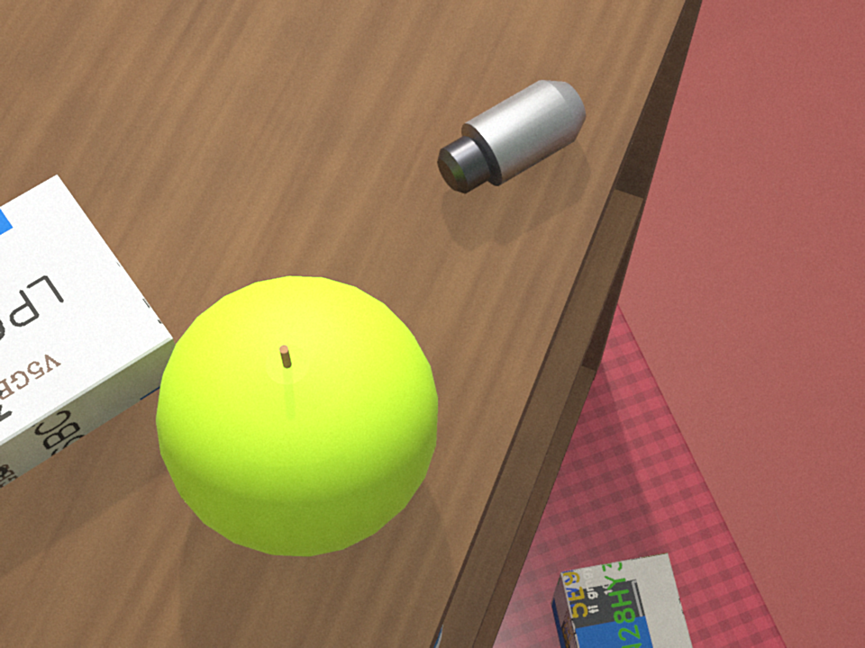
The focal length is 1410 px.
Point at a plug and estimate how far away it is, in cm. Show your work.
Location: (513, 136)
Edges: (442, 177), (579, 97)
Size in pixels = √((579 − 442)² + (177 − 97)²) = 159 px
Physical size ≈ 5.4 cm
Depth = focal length × physical size ÷ size in pixels = 1410 × 5.4 ÷ 159 = 47.9 cm
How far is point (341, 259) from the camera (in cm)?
47.2
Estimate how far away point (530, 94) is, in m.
0.473
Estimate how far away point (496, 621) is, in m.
0.892
